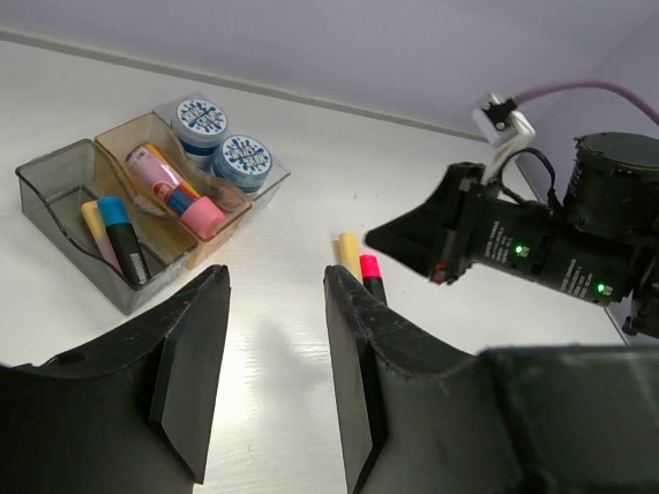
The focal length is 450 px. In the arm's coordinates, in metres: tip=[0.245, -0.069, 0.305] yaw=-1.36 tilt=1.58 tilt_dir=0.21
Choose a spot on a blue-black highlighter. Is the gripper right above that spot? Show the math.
Blue-black highlighter: at (113, 214)
Where the gripper would land: (139, 462)
Gap right in the picture ~ -0.073 m
Gap up in the picture ~ 0.211 m
Picture right, in the arm's axes = (cos(yaw), sin(yaw)) = (cos(-1.36), sin(-1.36)) = (0.209, -0.978)
Picture up, in the arm's axes = (-sin(yaw), cos(yaw)) = (0.978, 0.209)
Move = gap right * picture right + gap up * picture up = -0.073 * (0.209, -0.978) + 0.211 * (0.978, 0.209) = (0.191, 0.115) m
Target = tip + move = (0.245, -0.069) + (0.191, 0.115) = (0.436, 0.046) m
Length of the move = sqrt(0.191**2 + 0.115**2) = 0.223 m
Lined up (within 0.02 m)? 0.223 >= 0.02, so no
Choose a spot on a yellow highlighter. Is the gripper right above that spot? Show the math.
Yellow highlighter: at (90, 214)
Where the gripper would land: (139, 462)
Gap right in the picture ~ -0.095 m
Gap up in the picture ~ 0.214 m
Picture right, in the arm's axes = (cos(yaw), sin(yaw)) = (cos(-1.36), sin(-1.36)) = (0.209, -0.978)
Picture up, in the arm's axes = (-sin(yaw), cos(yaw)) = (0.978, 0.209)
Move = gap right * picture right + gap up * picture up = -0.095 * (0.209, -0.978) + 0.214 * (0.978, 0.209) = (0.189, 0.138) m
Target = tip + move = (0.245, -0.069) + (0.189, 0.138) = (0.434, 0.069) m
Length of the move = sqrt(0.189**2 + 0.138**2) = 0.234 m
Lined up (within 0.02 m)? 0.234 >= 0.02, so no
